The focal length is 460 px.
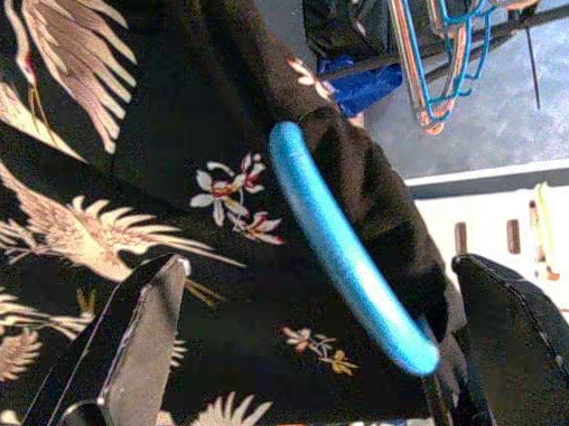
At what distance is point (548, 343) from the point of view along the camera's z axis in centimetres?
7.2

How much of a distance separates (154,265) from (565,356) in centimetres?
7.7

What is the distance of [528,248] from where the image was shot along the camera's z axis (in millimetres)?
1075

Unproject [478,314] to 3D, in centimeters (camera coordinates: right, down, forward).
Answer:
(4.3, 2.3, 10.0)

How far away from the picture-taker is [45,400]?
68 mm

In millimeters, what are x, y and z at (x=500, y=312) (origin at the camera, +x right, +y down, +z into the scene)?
(43, 20, 89)

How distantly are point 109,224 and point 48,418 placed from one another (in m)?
0.221

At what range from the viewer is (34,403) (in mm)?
68

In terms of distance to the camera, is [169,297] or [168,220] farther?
[168,220]

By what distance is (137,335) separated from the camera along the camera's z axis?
0.255 ft

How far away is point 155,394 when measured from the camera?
0.282 feet

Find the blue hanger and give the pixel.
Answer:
(342, 253)

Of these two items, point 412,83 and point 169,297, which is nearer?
point 169,297

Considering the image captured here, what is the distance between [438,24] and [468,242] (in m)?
0.676

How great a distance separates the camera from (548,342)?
0.072m

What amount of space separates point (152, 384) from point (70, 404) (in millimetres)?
20

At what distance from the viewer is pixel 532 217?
109.0cm
